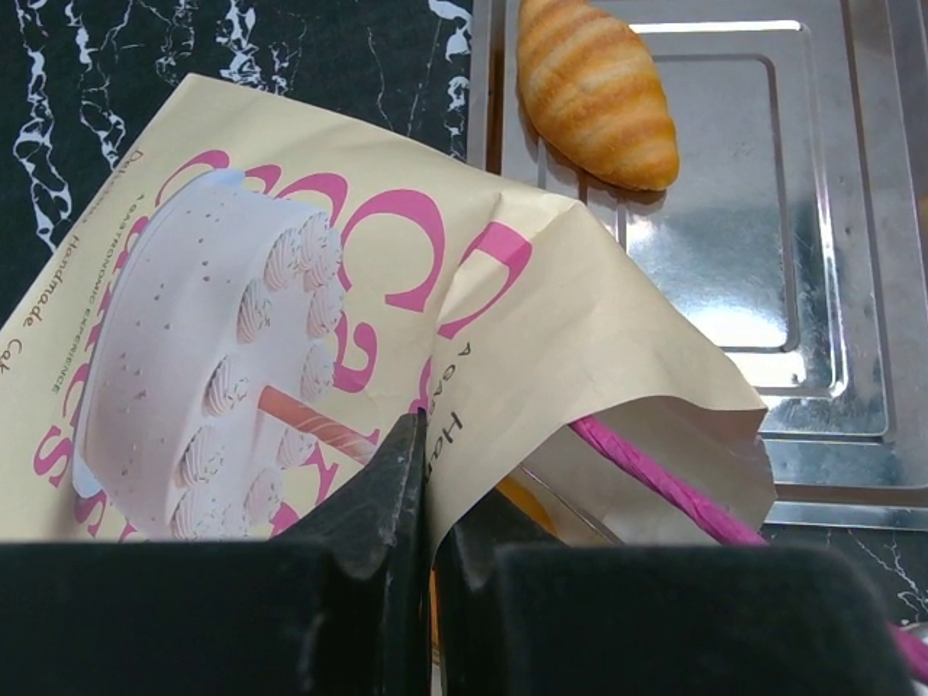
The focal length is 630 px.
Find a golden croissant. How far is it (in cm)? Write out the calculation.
Position in the image: (589, 79)
Edges: (519, 94), (664, 94)
Size in pixels = 664 - 519 = 145 px
True size ≈ 7.6 cm
Distance from the camera = focal length * true size / size in pixels = 630 * 7.6 / 145 = 33.0 cm
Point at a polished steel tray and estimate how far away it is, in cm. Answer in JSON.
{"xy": [802, 242], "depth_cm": 33.0}
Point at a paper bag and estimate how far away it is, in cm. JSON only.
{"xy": [303, 283], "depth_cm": 17.0}
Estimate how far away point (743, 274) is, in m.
0.330
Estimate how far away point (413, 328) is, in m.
0.148
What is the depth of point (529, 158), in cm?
35.7
